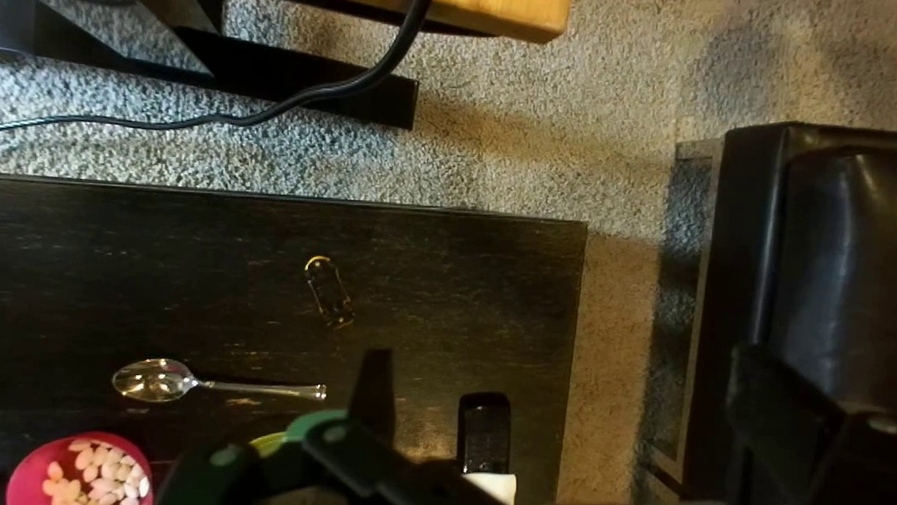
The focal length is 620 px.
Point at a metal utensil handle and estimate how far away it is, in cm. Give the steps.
Pixel: (269, 389)
Endpoints: (208, 388), (325, 392)
Apparent size = √((325 - 208)² + (392 - 388)²) = 117 px
Real size ≈ 11.5 cm
Depth = focal length · real size / apparent size = 620 · 11.5 / 117 = 60.9 cm
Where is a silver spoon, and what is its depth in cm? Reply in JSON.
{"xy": [153, 380], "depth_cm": 60.3}
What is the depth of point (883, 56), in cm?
115.6
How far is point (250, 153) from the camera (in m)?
0.99
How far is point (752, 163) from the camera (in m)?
0.90
